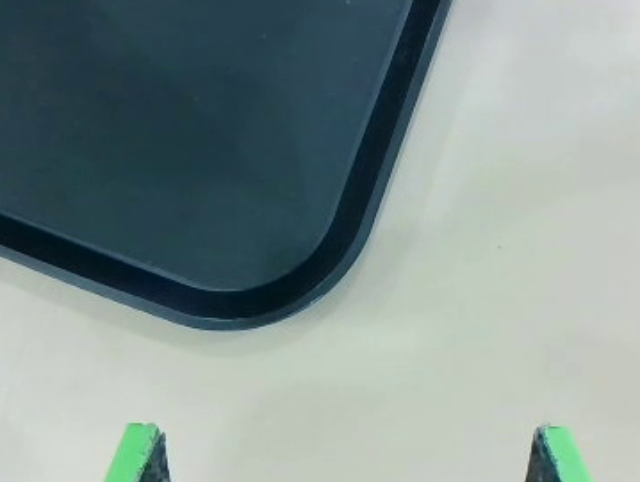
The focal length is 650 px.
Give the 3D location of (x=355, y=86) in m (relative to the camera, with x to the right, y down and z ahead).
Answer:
(0.014, -0.064, 0.260)

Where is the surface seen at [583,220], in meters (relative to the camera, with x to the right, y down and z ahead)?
(0.119, -0.010, 0.274)

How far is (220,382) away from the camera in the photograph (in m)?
0.258

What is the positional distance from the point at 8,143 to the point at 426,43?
178 millimetres

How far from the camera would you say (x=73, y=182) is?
9.79 inches

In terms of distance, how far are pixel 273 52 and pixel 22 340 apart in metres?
0.159

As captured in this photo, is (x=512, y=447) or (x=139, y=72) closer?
(x=139, y=72)

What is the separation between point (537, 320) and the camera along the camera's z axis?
27.2cm

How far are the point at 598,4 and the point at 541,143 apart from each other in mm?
79

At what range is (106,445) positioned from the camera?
254mm

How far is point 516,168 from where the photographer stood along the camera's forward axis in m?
0.271

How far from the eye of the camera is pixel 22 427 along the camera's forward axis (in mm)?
250

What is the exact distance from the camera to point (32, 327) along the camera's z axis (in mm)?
250

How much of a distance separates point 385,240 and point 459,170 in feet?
0.143

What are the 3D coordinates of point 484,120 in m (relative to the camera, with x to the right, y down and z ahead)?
(0.071, -0.052, 0.269)

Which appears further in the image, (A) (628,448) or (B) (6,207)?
(A) (628,448)

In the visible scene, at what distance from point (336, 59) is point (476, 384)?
151 mm

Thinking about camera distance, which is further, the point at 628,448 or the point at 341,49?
the point at 628,448

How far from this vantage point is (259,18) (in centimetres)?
25.6

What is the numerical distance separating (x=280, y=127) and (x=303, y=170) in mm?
20

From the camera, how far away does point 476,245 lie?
0.269m
